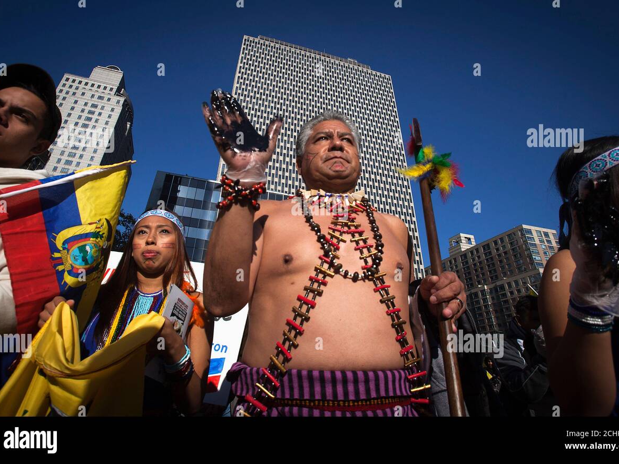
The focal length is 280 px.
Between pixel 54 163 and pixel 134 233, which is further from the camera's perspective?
pixel 54 163

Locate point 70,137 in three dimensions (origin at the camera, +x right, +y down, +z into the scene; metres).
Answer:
(-3.42, -1.36, 4.19)

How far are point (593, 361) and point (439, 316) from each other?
0.81 meters

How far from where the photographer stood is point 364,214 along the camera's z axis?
2.60m

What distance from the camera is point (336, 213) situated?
2482 millimetres

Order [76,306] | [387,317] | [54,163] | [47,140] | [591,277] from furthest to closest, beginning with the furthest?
1. [54,163]
2. [47,140]
3. [76,306]
4. [387,317]
5. [591,277]

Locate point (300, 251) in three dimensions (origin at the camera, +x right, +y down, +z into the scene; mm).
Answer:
(-64, 143, 2086)

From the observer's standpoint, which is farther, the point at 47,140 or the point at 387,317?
the point at 47,140

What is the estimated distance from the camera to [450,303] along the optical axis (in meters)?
1.97

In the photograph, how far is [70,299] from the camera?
7.21 ft

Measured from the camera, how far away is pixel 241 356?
2.10 meters

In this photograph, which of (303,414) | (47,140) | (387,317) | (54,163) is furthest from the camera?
(54,163)

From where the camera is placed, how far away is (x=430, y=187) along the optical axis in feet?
8.11

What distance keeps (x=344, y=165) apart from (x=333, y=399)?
1.87 m

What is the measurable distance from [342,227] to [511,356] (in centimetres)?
431

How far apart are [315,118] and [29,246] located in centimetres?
276

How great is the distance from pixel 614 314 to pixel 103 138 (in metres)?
7.66

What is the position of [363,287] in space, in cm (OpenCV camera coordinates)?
(39, 40, 200)

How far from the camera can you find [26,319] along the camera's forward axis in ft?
6.49

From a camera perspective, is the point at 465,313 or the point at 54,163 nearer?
the point at 465,313

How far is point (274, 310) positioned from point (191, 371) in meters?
1.19

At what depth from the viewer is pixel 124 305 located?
9.71ft

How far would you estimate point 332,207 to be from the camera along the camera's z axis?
2525 millimetres
